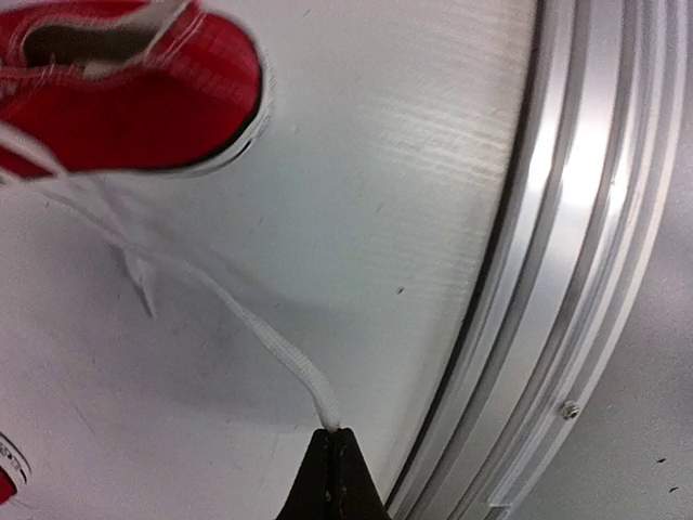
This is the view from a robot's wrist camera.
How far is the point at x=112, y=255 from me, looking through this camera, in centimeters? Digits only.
15.9

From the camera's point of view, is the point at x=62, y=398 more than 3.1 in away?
Yes

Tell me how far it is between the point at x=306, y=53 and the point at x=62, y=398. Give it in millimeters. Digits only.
253

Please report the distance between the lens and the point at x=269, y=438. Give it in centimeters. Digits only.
18.9

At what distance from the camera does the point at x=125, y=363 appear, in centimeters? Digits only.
17.6

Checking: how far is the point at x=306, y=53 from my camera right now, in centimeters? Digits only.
13.6

